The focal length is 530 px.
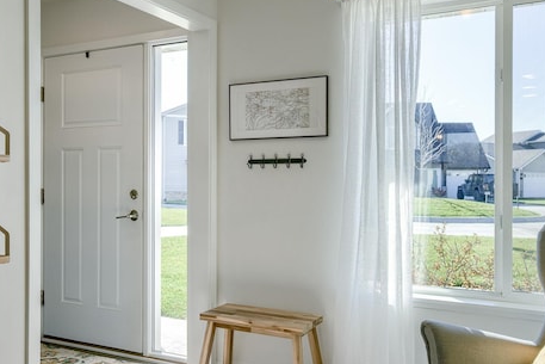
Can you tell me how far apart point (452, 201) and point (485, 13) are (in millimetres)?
995

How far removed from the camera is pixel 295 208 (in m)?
3.13

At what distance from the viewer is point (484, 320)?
271 cm

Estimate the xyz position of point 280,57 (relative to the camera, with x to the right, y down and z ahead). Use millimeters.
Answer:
(48, -738, 3156)

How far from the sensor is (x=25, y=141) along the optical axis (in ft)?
6.87

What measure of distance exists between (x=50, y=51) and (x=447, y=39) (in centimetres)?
282

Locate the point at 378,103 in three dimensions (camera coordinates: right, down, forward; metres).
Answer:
(0.55, -0.41, 2.76)

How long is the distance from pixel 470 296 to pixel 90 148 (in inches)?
106

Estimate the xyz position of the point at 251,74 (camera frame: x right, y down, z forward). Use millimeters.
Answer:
(-133, -658, 3246)

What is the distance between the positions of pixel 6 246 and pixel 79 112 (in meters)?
2.17

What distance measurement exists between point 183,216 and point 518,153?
225cm

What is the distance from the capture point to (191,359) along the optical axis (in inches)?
132

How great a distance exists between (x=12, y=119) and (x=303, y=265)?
69.3 inches

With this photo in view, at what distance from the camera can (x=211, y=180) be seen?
3.31 meters

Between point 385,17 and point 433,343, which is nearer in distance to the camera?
point 433,343

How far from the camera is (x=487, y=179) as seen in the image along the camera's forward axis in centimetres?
282

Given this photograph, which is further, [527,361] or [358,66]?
[358,66]

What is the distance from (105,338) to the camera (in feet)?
12.2

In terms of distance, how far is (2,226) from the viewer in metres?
2.00

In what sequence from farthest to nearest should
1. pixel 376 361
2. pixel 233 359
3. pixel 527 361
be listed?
pixel 233 359
pixel 376 361
pixel 527 361

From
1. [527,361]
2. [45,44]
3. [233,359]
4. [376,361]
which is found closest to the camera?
[527,361]

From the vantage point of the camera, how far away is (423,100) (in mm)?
2924

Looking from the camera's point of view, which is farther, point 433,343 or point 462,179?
point 462,179
